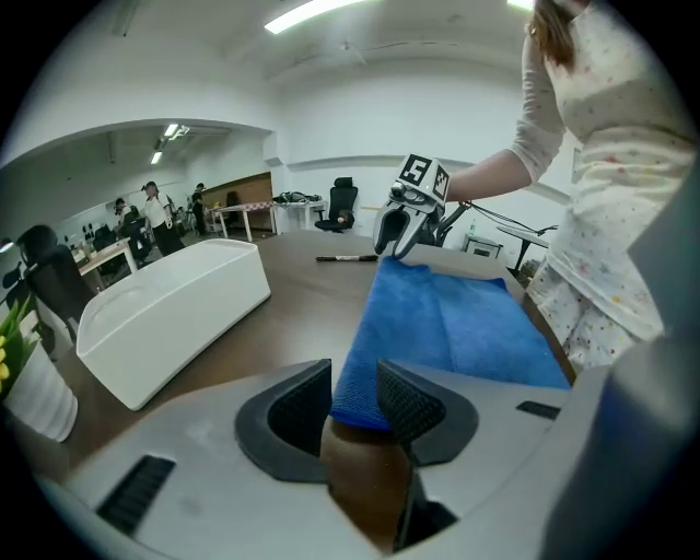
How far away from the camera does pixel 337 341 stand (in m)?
0.188

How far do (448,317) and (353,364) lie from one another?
0.148 m

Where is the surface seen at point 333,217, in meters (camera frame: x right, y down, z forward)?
(-0.343, -1.051, 2.630)

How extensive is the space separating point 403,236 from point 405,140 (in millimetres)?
2460

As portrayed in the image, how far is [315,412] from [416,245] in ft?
1.712

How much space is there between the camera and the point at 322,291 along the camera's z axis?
27.9 centimetres

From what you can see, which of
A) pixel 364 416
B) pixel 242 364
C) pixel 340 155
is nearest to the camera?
pixel 364 416

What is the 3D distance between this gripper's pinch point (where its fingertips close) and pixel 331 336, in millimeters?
93

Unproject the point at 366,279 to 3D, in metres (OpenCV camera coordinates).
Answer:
(0.026, -0.002, 0.319)

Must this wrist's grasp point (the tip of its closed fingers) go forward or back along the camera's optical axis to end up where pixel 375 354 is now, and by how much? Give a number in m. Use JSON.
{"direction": "forward", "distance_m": 0.045}

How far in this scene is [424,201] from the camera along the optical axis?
26.9 centimetres

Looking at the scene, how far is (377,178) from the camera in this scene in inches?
89.72

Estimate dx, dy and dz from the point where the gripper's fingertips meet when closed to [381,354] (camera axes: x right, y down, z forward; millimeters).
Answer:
(19, 21, 45)

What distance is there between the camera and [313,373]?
87mm

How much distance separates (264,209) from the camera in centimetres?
319.7

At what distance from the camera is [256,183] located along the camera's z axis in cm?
301.7

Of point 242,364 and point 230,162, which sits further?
point 230,162

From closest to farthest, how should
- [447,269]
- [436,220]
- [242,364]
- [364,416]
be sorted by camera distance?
[364,416] → [242,364] → [436,220] → [447,269]

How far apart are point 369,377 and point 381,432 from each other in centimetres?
5.2

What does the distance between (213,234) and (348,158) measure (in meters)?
3.931

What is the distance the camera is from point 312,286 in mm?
294

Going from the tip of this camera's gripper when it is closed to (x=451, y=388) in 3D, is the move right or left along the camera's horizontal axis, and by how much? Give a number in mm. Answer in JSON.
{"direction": "right", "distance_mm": 37}

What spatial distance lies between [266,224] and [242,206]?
0.665 metres

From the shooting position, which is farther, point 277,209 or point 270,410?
point 277,209

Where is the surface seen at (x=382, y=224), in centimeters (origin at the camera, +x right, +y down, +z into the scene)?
(5.7, -11.2, 32.1)

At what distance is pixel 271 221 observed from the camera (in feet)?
10.698

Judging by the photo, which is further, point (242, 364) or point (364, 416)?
point (242, 364)
